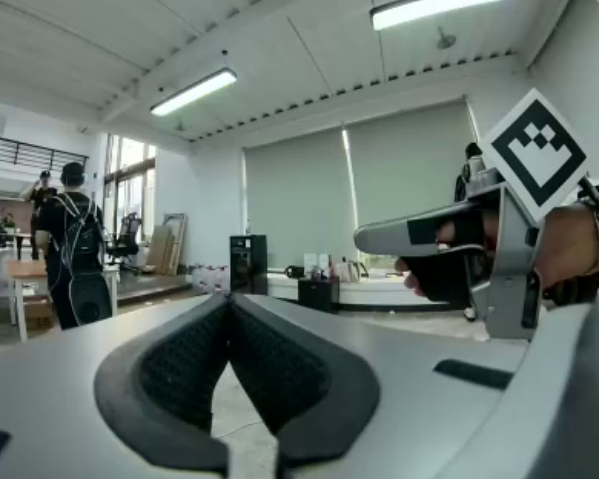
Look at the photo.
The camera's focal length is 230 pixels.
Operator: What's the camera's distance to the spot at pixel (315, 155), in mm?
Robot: 3482 mm
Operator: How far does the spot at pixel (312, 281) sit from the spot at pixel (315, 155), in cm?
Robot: 185.4 cm
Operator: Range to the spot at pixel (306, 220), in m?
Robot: 3.625 m
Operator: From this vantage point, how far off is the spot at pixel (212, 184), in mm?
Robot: 3921 mm
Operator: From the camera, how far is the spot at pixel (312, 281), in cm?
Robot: 301.4 cm
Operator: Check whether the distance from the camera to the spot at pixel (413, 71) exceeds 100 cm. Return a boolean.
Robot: True
